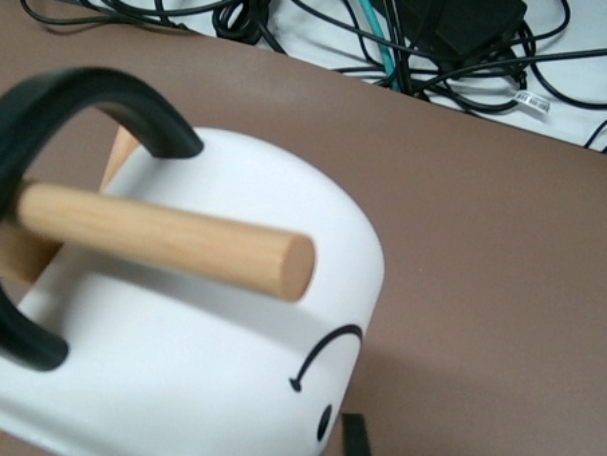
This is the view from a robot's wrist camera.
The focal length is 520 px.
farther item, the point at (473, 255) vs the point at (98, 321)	the point at (473, 255)
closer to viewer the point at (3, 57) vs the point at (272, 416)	the point at (272, 416)
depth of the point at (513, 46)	48.9 centimeters
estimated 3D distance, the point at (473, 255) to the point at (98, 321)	35.6 centimeters
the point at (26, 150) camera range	9.0 centimeters
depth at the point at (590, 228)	41.6 centimeters
